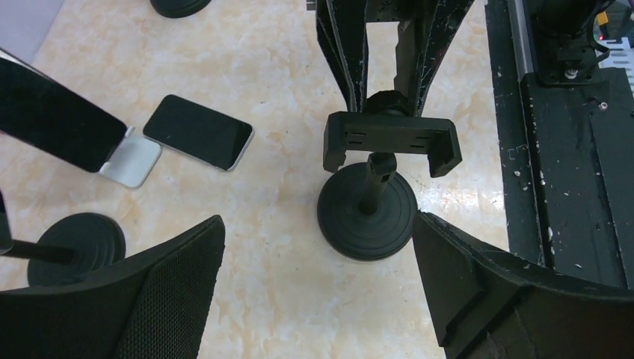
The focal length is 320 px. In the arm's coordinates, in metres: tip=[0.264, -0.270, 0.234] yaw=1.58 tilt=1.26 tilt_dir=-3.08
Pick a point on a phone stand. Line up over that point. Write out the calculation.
Phone stand: pixel (389, 142)
Spot straight below the gripper: (354, 274)
Gap right in the picture: about 0.034 m
Gap up in the picture: about 0.051 m
Picture right, in the arm's axes = (cos(yaw), sin(yaw)) = (cos(1.58), sin(1.58)) = (-0.009, 1.000)
Picture up, in the arm's axes = (-sin(yaw), cos(yaw)) = (-1.000, -0.009)
Move = gap right * picture right + gap up * picture up = 0.034 * (-0.009, 1.000) + 0.051 * (-1.000, -0.009) = (-0.051, 0.034) m
Goal = tip + move = (0.264, -0.270) + (-0.051, 0.034) = (0.213, -0.236) m
Distance to move = sqrt((-0.051)^2 + 0.034^2) = 0.061 m
Lined up before the move (within 0.02 m)? 0.061 >= 0.02, so no
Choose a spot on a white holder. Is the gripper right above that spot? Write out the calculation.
White holder: pixel (133, 161)
Spot straight below the gripper: (354, 274)
Gap right in the picture: about -0.285 m
Gap up in the picture: about 0.144 m
Picture right, in the arm's axes = (cos(yaw), sin(yaw)) = (cos(1.58), sin(1.58)) = (-0.009, 1.000)
Picture up, in the arm's axes = (-sin(yaw), cos(yaw)) = (-1.000, -0.009)
Move = gap right * picture right + gap up * picture up = -0.285 * (-0.009, 1.000) + 0.144 * (-1.000, -0.009) = (-0.141, -0.286) m
Goal = tip + move = (0.264, -0.270) + (-0.141, -0.286) = (0.123, -0.556) m
Distance to move = sqrt((-0.141)^2 + (-0.286)^2) = 0.319 m
Lined up (within 0.02 m)? 0.319 >= 0.02, so no
